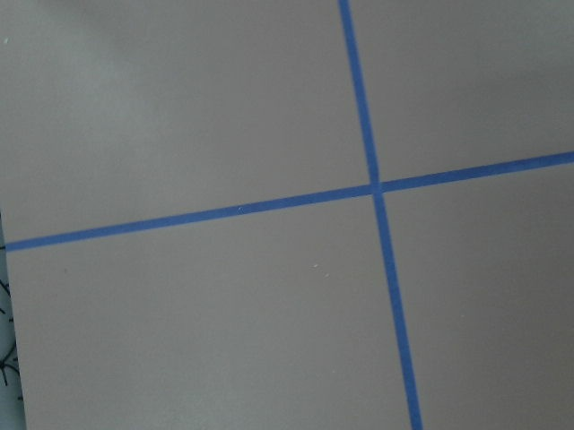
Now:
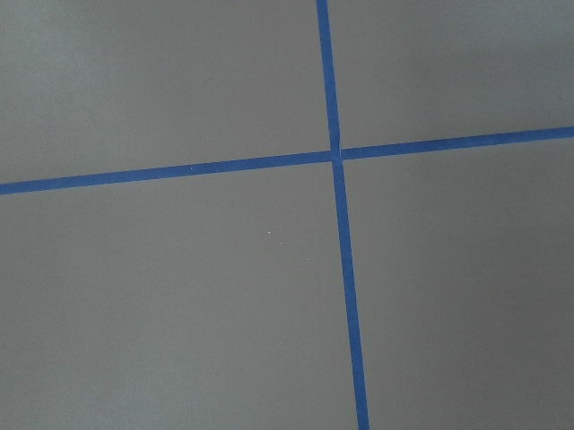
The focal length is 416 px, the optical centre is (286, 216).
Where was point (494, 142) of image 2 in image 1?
[540, 165]
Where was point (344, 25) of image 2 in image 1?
[377, 61]
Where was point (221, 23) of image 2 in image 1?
[259, 72]
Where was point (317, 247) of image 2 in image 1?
[363, 279]
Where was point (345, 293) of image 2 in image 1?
[393, 323]
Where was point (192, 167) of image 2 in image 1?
[240, 208]
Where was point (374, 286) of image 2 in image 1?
[422, 315]
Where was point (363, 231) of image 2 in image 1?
[408, 261]
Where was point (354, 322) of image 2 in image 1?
[404, 351]
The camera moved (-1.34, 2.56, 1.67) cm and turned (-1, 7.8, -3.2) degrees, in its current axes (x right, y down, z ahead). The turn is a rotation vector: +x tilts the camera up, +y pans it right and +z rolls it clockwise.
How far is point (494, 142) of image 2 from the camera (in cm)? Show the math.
Same point in image 1: (540, 165)
Lens distortion: small
Corrected for the turn = (540, 165) rotated by (1, -7.8, 3.2) degrees = (471, 173)
Shift in y = 173 - 142 = 31 px
Pixels from centre = 173 - 216 = -43 px
Depth = (focal length * move down - pixels from centre * move ahead) / shift = (416 * 2.56 - (-43) * 1.67) / 31 = (1064.96 - (-71.81)) / 31 = 1136.77 / 31 = 36.7 cm
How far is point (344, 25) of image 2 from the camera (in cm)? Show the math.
Same point in image 1: (377, 61)
Lens distortion: small
Corrected for the turn = (377, 61) rotated by (1, -7.8, 3.2) degrees = (328, 60)
Shift in y = 60 - 25 = 35 px
Pixels from centre = 60 - 216 = -156 px
Depth = (focal length * move down - pixels from centre * move ahead) / shift = (416 * 2.56 - (-156) * 1.67) / 35 = (1064.96 - (-260.52)) / 35 = 1325.48 / 35 = 37.9 cm
